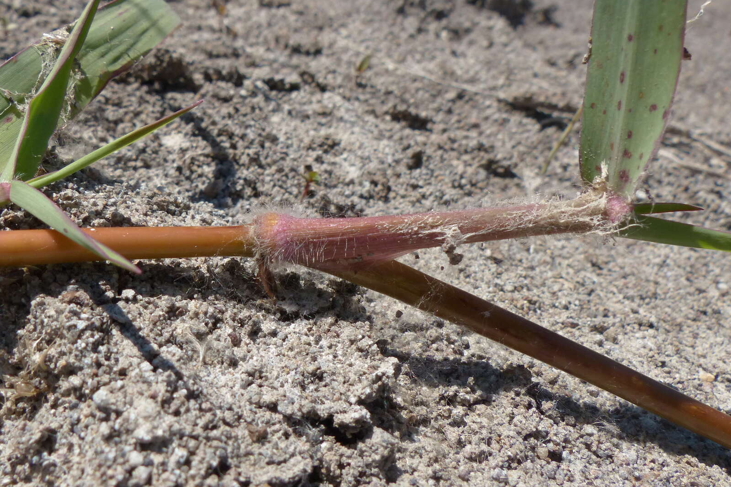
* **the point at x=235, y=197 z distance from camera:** 99 millimeters
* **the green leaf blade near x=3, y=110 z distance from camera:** 82 millimeters
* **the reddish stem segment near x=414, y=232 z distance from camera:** 77 millimeters
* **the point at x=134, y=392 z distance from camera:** 66 millimeters
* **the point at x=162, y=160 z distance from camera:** 99 millimeters
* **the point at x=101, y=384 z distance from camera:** 67 millimeters
